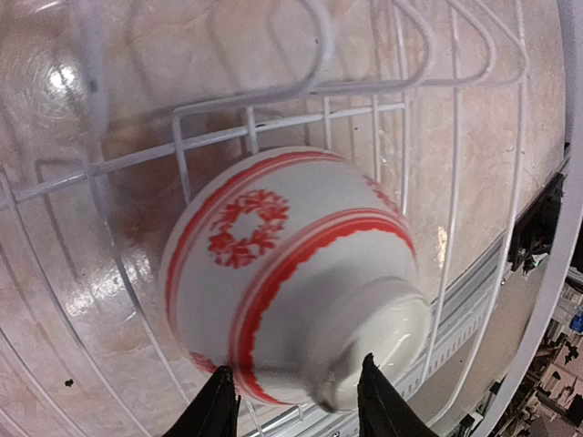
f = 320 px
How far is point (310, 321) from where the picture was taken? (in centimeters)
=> about 8.3 centimeters
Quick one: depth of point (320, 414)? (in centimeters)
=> about 24.1 centimeters
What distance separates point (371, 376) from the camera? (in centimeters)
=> about 8.1 centimeters
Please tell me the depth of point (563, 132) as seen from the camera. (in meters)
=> about 0.370 meters
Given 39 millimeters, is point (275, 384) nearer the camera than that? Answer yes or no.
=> no
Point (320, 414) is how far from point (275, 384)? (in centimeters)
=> about 19.5 centimeters
